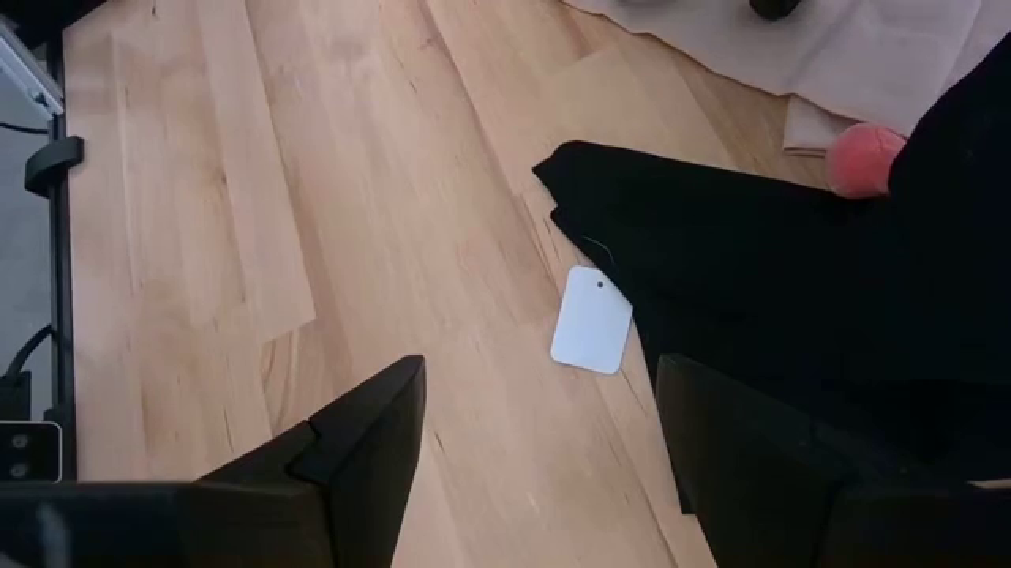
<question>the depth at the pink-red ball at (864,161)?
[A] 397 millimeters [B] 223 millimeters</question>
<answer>[B] 223 millimeters</answer>
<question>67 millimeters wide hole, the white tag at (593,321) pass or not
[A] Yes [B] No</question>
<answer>[A] Yes</answer>
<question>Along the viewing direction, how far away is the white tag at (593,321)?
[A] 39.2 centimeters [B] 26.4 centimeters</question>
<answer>[B] 26.4 centimeters</answer>
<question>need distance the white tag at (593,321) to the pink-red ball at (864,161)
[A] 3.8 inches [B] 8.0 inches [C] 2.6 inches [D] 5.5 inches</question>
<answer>[D] 5.5 inches</answer>
